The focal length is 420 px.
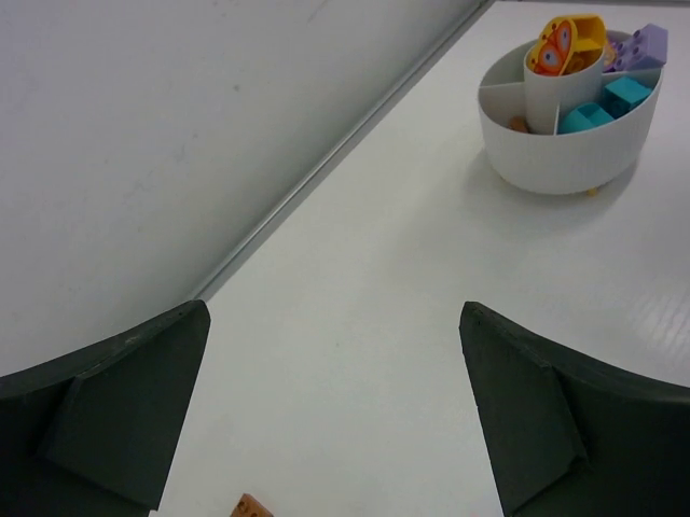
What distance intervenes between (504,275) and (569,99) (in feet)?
0.531

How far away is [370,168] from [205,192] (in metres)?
0.210

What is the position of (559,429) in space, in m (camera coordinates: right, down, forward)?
(0.041, 0.032, 0.080)

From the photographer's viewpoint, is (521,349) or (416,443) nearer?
(521,349)

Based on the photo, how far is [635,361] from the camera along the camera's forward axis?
31.3 cm

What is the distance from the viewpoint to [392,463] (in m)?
0.336

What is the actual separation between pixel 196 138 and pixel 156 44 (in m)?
0.102

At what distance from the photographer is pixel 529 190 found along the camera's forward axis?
1.347 feet

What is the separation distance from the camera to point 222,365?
452 millimetres

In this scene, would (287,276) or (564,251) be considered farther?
(287,276)

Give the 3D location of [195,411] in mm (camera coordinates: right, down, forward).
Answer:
(-157, 152, 432)

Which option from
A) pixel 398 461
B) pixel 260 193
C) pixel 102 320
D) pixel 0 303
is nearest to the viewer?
pixel 398 461

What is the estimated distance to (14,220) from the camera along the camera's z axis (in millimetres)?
403

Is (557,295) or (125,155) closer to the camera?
(557,295)

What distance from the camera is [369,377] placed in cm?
38.4

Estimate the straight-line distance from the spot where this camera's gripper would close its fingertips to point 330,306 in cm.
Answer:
29.5

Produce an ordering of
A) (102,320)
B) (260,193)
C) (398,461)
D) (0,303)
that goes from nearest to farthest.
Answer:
(398,461) < (0,303) < (102,320) < (260,193)

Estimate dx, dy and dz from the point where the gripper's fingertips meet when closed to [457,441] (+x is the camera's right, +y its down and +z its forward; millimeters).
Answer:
(92, 122, 178)

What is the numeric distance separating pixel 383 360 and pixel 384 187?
0.721 feet

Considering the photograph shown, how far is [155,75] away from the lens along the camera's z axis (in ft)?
1.427

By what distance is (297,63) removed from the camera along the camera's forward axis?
1.758 feet

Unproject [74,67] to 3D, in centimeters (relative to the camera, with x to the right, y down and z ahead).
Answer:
(-25.4, -18.3, 38.7)

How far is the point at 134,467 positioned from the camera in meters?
0.101

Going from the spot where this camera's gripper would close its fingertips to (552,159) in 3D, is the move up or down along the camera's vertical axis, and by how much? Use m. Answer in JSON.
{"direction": "up", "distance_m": 0.107}

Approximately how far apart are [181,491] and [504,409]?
383 millimetres

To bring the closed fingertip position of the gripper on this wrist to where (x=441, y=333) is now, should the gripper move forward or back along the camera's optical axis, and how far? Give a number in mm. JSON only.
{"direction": "forward", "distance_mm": 232}

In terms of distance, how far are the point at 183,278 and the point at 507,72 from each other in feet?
1.488
